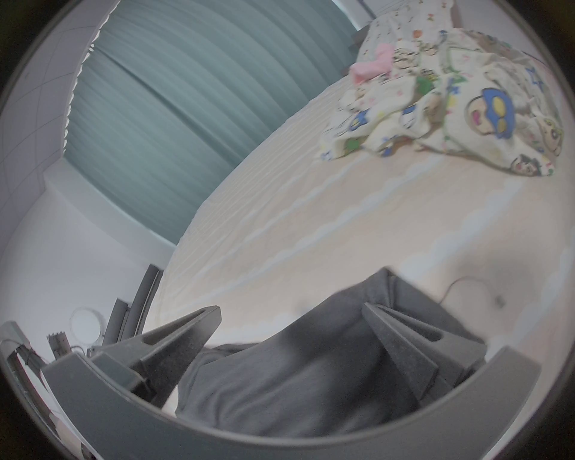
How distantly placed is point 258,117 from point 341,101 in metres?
1.202

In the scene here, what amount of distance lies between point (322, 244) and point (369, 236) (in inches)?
1.90

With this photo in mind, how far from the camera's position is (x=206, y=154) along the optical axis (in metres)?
1.292

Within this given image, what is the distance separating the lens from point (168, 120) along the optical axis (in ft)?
3.296

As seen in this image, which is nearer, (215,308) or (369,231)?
(215,308)

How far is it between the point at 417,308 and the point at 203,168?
1735 millimetres

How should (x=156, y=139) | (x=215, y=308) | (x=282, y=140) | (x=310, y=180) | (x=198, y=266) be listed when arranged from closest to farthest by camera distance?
1. (x=215, y=308)
2. (x=310, y=180)
3. (x=198, y=266)
4. (x=282, y=140)
5. (x=156, y=139)

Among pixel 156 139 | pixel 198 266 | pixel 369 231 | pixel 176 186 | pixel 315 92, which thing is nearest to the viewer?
pixel 369 231

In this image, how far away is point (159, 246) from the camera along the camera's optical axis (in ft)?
6.274

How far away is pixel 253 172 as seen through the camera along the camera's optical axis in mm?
566

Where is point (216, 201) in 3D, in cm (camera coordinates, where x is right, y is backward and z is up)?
(-38.2, -79.2, 15.7)

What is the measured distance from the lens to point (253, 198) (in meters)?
0.382

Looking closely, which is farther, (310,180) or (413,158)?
(310,180)

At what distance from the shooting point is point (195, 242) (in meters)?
0.603

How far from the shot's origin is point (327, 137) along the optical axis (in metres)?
0.239

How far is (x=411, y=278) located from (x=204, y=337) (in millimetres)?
133

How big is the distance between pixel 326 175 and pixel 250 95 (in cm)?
131.4

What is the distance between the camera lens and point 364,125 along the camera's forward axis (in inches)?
6.00

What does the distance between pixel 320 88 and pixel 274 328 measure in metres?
1.530

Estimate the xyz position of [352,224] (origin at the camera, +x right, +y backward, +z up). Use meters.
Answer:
(0.063, -0.144, 0.006)

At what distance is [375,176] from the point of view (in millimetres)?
154

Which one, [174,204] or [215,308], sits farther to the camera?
[174,204]

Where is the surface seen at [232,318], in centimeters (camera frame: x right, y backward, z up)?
(-7.3, -18.5, -11.7)
